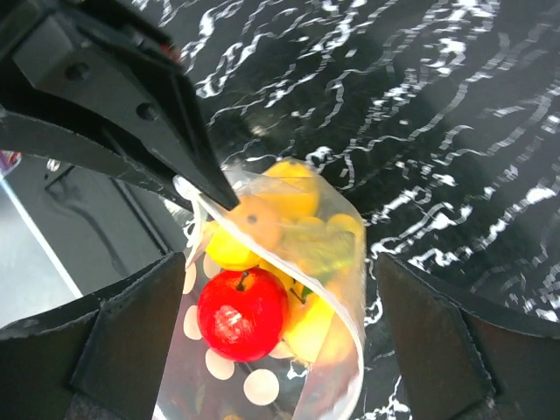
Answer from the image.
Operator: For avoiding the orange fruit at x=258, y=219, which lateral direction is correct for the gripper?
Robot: Right
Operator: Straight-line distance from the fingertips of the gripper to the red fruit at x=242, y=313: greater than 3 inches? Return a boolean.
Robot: True
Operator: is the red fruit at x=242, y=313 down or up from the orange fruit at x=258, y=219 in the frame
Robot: Down
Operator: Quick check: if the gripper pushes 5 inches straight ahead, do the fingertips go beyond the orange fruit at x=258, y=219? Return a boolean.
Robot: True
